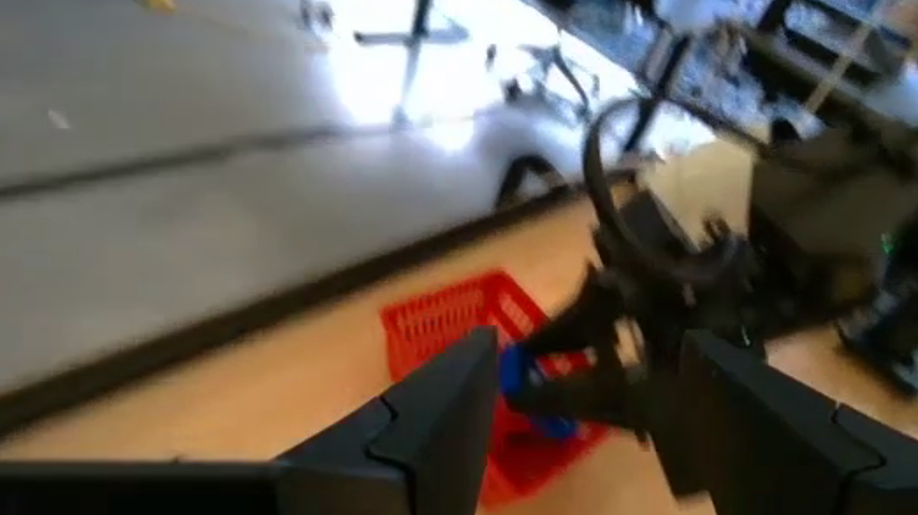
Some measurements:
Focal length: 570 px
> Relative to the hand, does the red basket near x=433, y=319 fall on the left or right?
left
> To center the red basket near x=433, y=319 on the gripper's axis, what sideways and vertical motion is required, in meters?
left by 0.083, down by 0.127
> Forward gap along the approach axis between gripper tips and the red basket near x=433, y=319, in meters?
0.269
